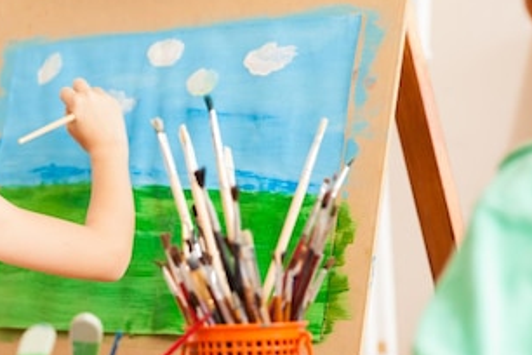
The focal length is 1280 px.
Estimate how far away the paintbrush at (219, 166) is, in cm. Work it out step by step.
Edges: (210, 94), (233, 239)
True span across the line of sight ≈ 14.3 cm
Apparent span = √((233 − 210)² + (239 − 94)²) = 147 px
Depth = focal length × true span ÷ apparent span = 1280 × 14.3 ÷ 147 = 124.5 cm
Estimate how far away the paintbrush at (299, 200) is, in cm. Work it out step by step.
Edges: (325, 117), (264, 300)
True span across the line of sight ≈ 19.3 cm
Apparent span = √((325 − 264)² + (300 − 117)²) = 193 px
Depth = focal length × true span ÷ apparent span = 1280 × 19.3 ÷ 193 = 128.0 cm
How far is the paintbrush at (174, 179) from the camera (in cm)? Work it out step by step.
Edges: (156, 117), (190, 241)
True span across the line of sight ≈ 13.5 cm
Apparent span = √((190 − 156)² + (241 − 117)²) = 129 px
Depth = focal length × true span ÷ apparent span = 1280 × 13.5 ÷ 129 = 134.0 cm
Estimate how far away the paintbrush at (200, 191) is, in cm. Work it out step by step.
Edges: (185, 125), (216, 268)
True span across the line of sight ≈ 14.3 cm
Apparent span = √((216 − 185)² + (268 − 125)²) = 146 px
Depth = focal length × true span ÷ apparent span = 1280 × 14.3 ÷ 146 = 125.4 cm
